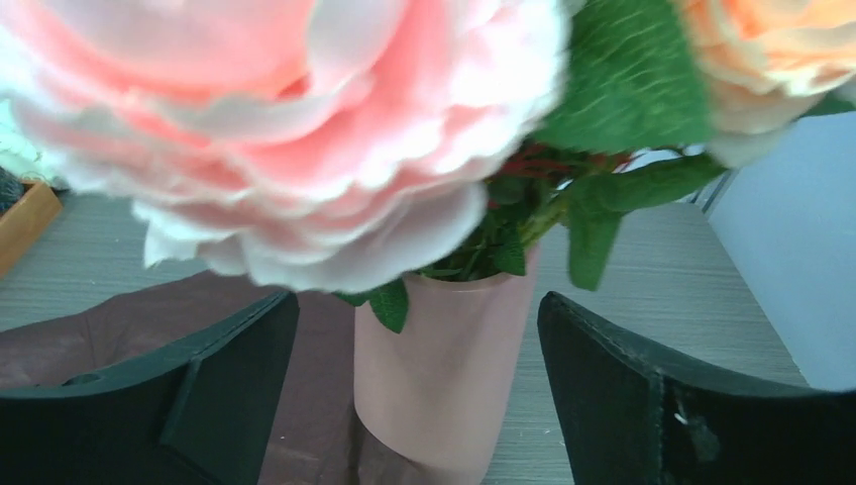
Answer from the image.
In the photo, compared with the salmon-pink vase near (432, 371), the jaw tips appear higher.
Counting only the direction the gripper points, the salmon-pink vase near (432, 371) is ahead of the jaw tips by 0.9 centimeters.
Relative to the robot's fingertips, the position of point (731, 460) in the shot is lower.
